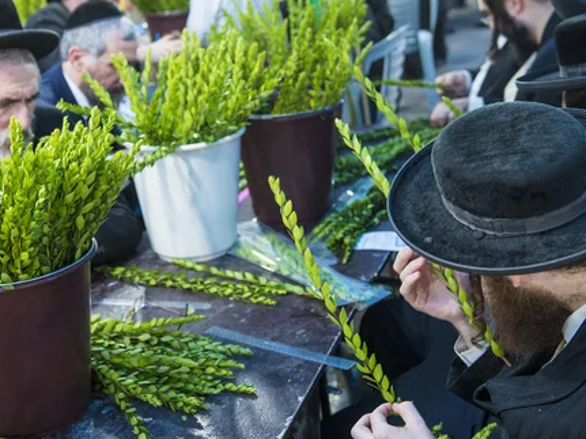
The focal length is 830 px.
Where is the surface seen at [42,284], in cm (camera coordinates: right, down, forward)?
(-46, 12, 152)

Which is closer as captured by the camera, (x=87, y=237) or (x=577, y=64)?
(x=87, y=237)

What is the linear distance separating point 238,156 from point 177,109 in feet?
0.79

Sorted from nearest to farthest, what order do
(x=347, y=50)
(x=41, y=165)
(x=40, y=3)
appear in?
(x=41, y=165), (x=347, y=50), (x=40, y=3)

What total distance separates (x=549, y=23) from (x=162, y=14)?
3362mm

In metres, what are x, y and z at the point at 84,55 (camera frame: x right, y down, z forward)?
(-1.00, -0.79, 3.96)

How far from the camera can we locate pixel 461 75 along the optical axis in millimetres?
4367

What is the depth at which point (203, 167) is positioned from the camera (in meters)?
2.14

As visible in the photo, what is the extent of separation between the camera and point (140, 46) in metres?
5.06

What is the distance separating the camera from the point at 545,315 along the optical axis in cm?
151

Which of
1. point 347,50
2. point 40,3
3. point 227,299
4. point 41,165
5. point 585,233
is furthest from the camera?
point 40,3

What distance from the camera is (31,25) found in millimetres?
5280

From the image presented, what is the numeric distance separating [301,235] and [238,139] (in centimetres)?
79

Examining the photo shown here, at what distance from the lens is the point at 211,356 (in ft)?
5.91

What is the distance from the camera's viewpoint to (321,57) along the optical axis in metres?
2.50

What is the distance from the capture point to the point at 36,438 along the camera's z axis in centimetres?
162

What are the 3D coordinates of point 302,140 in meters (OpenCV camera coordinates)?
(0.03, -0.23, 2.38)

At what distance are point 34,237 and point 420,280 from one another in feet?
2.71

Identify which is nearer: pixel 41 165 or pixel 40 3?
pixel 41 165

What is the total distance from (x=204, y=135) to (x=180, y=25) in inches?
163

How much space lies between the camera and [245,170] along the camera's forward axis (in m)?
2.51

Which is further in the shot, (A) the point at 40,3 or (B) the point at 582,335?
(A) the point at 40,3

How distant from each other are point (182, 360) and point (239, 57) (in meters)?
0.90
